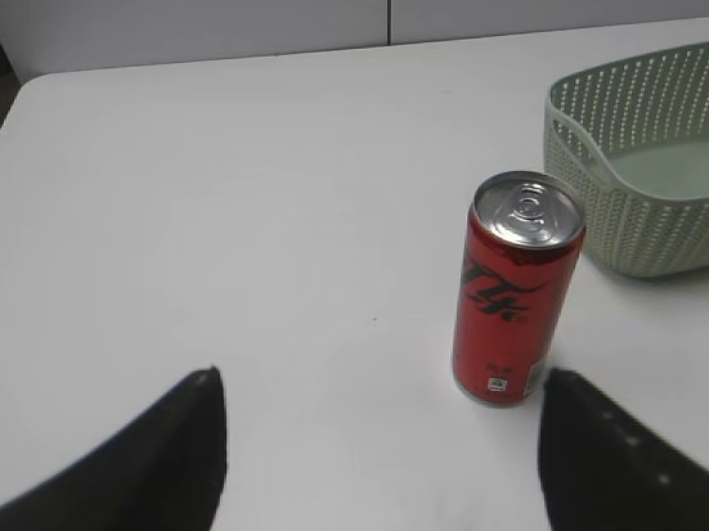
pixel column 653, row 468 z-depth	3.3 inches
pixel column 681, row 377-pixel column 111, row 28 closer to camera	pixel column 681, row 377
range to pixel column 92, row 364	16.1 inches
distance between pixel column 111, row 28 and pixel column 390, row 170	13.6 inches
d(pixel column 371, row 453, pixel column 92, row 364)	7.4 inches
camera range to pixel column 371, row 453	14.1 inches
